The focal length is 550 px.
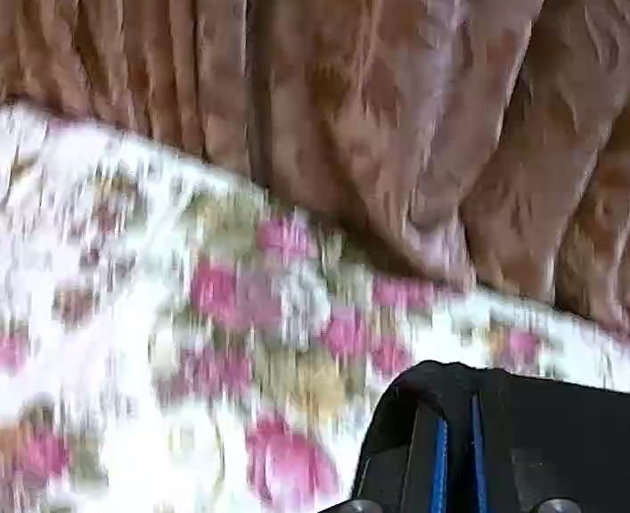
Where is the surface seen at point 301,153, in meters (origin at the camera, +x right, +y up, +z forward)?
(-0.013, 0.087, 0.465)

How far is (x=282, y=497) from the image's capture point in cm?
28.9

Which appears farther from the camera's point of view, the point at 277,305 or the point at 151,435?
the point at 277,305

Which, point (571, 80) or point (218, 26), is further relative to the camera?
point (218, 26)

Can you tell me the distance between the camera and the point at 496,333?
17.08 inches

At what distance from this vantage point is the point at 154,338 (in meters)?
0.358

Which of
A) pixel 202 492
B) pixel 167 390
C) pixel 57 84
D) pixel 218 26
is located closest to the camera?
pixel 202 492

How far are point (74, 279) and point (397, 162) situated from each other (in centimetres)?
25.0

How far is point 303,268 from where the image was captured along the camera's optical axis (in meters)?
0.444

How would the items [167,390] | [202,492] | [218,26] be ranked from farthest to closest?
[218,26]
[167,390]
[202,492]

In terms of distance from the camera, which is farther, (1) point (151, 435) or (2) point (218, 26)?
(2) point (218, 26)

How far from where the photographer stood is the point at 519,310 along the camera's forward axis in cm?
47.8

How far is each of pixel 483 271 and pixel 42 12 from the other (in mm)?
467

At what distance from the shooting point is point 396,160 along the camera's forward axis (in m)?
0.383

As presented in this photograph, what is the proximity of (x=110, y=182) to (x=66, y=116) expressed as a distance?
101 mm

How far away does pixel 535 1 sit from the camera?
296 mm

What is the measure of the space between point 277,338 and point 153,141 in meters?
0.228

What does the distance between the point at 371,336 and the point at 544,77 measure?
0.754ft

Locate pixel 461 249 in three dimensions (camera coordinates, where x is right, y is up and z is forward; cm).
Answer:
(13.0, 0.6, 47.8)

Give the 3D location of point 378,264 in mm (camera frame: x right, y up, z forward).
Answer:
(55, -7, 478)

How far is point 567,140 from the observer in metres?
0.368

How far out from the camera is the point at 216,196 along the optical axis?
47.1cm

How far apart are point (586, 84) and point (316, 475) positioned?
31.6 centimetres
